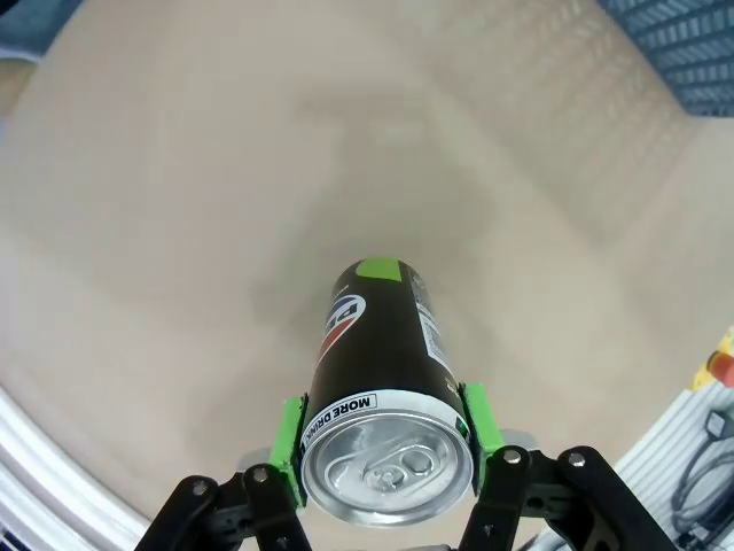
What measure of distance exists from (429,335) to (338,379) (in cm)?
4.4

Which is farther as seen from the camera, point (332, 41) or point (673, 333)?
point (673, 333)

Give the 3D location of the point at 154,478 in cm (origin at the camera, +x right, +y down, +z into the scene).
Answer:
(-18.8, 15.4, 29.5)

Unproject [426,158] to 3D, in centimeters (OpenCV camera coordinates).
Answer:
(3.1, -8.4, 24.1)

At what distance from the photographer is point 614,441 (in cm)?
31.0

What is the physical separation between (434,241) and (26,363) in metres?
0.346

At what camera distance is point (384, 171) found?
24.2cm

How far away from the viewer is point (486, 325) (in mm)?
272

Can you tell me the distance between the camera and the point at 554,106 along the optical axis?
235mm

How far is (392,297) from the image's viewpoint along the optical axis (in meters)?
0.178

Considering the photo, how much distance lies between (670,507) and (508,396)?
574 millimetres

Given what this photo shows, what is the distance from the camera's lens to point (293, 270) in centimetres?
25.5

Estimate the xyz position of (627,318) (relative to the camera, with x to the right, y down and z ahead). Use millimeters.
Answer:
(194, 17, 278)

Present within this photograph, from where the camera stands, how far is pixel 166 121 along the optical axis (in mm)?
224

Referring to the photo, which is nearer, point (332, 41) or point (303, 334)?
point (332, 41)

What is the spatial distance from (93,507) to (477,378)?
1.232ft

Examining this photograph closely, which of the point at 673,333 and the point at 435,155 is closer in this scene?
the point at 435,155

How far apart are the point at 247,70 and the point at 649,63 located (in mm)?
285

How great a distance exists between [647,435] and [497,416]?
0.368 m

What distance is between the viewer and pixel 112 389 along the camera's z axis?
0.271m

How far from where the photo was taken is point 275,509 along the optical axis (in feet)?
0.300
